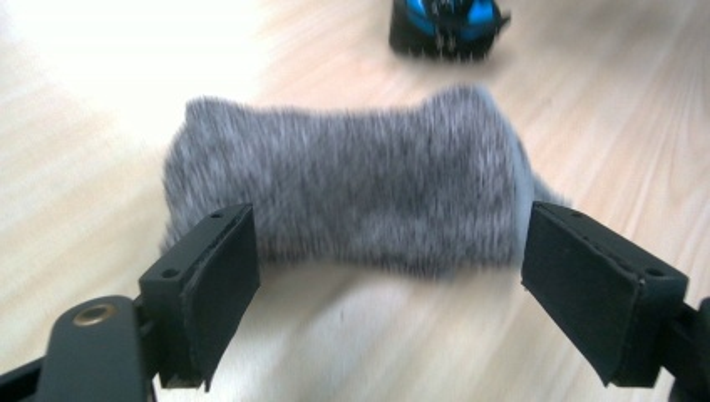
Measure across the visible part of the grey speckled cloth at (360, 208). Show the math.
Actual span ≈ 6.1 cm
Edge pixels: (360, 113), (360, 262)
Apparent span = 262 − 113 = 149 px
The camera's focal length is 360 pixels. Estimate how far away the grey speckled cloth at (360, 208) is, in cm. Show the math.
Depth = focal length × actual span / apparent span = 360 × 6.1 / 149 = 14.7 cm
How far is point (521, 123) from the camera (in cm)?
20.5
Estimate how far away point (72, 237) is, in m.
0.155
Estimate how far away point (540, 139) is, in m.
0.199
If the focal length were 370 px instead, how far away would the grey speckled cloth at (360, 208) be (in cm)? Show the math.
Depth = focal length × actual span / apparent span = 370 × 6.1 / 149 = 15.1 cm
